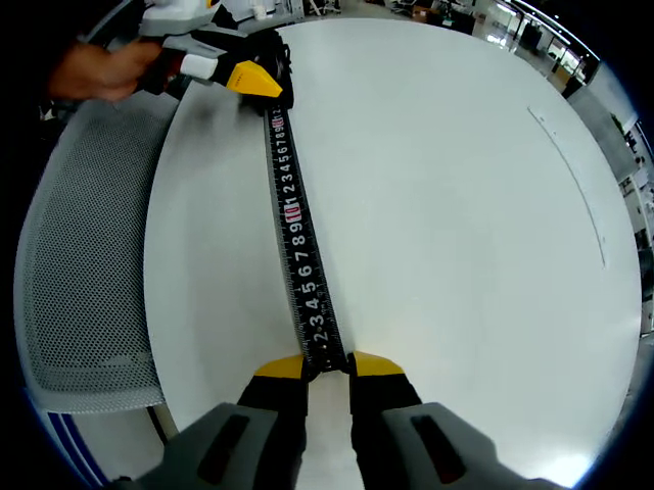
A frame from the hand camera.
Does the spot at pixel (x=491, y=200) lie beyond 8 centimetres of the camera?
yes
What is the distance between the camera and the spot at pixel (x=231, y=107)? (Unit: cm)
19.9 centimetres
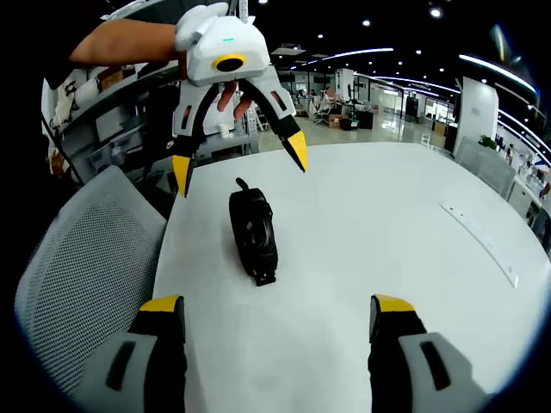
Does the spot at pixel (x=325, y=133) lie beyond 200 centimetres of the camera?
yes
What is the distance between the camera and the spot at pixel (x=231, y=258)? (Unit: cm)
23.9 centimetres
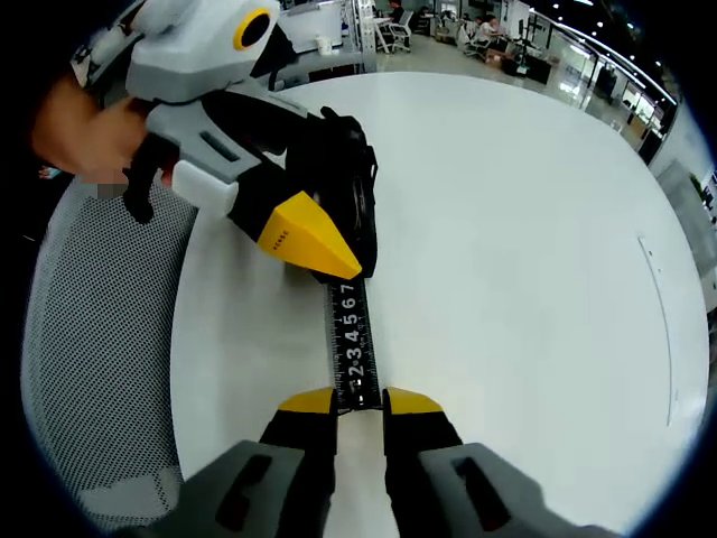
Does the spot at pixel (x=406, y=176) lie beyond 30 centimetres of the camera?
no
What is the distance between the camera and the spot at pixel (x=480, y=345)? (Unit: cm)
13.7 centimetres
